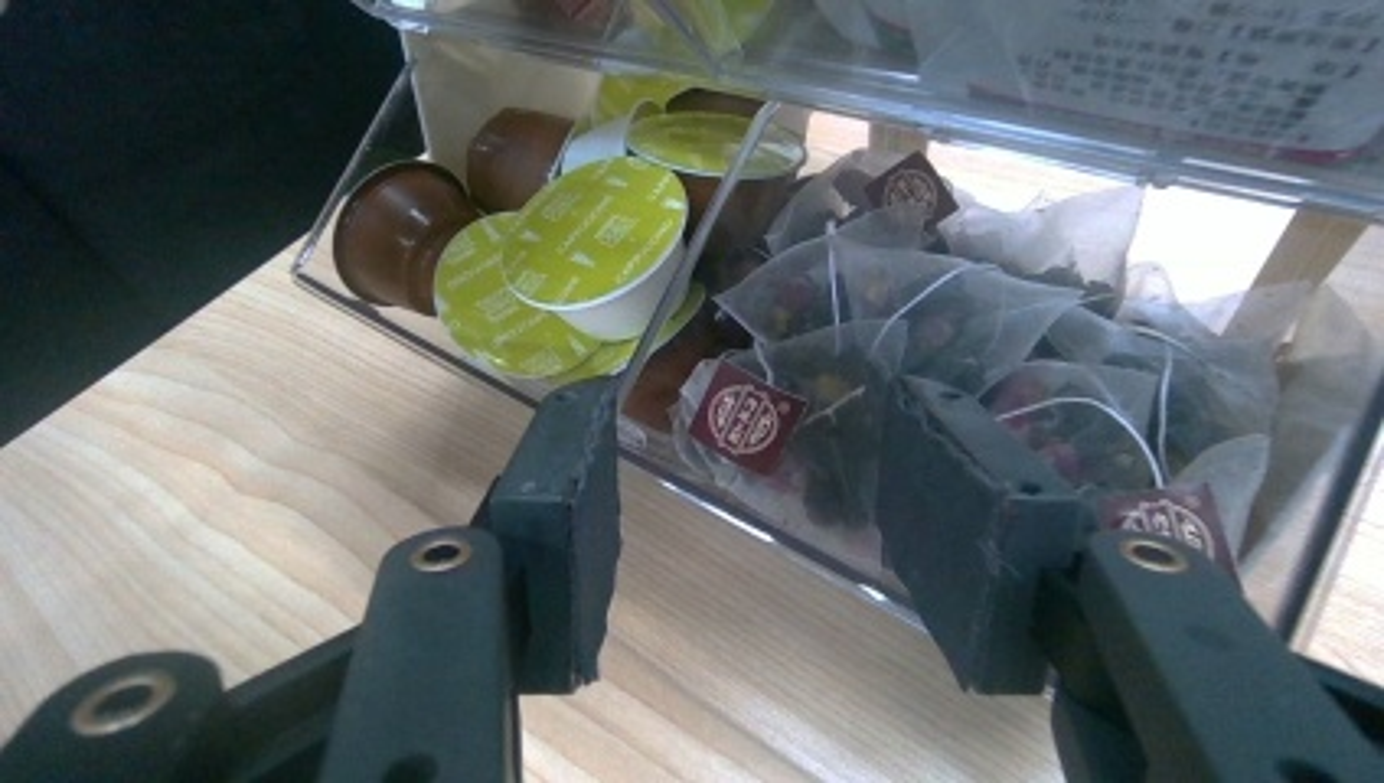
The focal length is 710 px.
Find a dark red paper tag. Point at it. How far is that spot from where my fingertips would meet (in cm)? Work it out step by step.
Where the fingertips would meet: pixel (747, 432), depth ≈ 11.2 cm
Dark red paper tag: pixel (745, 419), depth ≈ 14.9 cm
Ahead = object depth − fingertip depth = 14.9 − 11.2 = 3.7 cm
Right of the fingertips ≈ 0.3 cm
Down from the fingertips ≈ -0.1 cm
Distance = √(ahead² + right² + down²) = √(3.7² + 0.3² + (-0.1)²) = 3.7 cm
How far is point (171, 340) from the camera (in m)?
0.34
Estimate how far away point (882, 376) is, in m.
0.17
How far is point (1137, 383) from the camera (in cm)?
14.2
